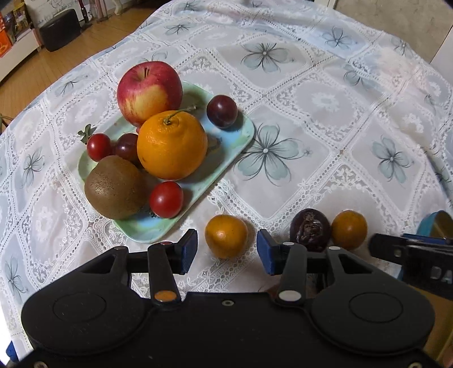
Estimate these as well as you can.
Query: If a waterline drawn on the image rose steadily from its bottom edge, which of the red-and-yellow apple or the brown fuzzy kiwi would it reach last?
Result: The red-and-yellow apple.
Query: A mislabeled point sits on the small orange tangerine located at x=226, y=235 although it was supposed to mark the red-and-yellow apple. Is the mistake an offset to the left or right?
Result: Right.
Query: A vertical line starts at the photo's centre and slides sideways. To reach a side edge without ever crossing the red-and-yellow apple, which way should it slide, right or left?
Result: Right.
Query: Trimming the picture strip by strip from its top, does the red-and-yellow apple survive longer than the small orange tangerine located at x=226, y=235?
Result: No.
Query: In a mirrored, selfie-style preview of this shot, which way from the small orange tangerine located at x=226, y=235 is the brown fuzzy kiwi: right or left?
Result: Right.
